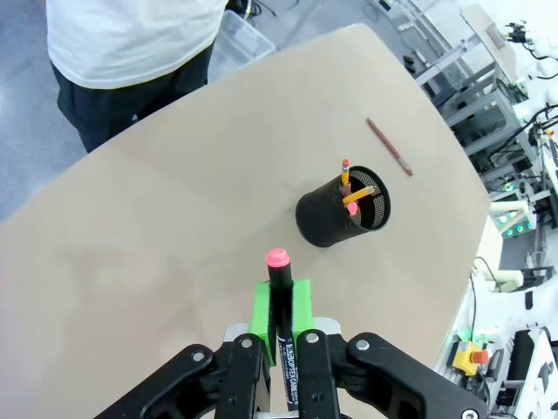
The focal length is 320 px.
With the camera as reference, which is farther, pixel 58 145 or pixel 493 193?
pixel 493 193

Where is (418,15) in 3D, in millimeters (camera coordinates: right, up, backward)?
(1468, 2168, -2674)

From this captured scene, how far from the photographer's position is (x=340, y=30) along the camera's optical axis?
0.566 metres

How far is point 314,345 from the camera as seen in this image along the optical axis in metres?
0.100

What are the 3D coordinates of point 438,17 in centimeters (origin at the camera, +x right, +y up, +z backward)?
(186.5, 239.5, -290.7)

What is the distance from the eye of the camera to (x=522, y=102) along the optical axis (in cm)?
179.1

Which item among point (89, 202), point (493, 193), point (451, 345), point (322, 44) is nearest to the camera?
point (89, 202)

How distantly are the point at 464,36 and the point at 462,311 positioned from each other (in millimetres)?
3573

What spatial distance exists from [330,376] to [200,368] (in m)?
0.041

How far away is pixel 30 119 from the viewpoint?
1004 mm

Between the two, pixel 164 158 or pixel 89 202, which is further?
pixel 164 158

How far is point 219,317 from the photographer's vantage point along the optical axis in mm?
337

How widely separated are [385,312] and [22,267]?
19.22 inches

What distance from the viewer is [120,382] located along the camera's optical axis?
0.876 feet

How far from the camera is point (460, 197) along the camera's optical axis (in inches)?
25.54

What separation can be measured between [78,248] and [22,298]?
0.279 feet

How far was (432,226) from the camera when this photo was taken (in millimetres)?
564

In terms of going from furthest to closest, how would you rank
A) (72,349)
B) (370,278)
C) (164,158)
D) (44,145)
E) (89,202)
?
(44,145) > (370,278) > (164,158) > (89,202) > (72,349)

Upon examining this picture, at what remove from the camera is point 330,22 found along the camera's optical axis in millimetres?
2039

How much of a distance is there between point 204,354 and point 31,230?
28.2 cm

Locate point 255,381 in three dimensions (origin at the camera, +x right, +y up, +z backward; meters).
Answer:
(-0.008, -0.049, -0.086)

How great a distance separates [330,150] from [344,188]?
14.5 cm

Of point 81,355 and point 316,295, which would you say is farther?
point 316,295
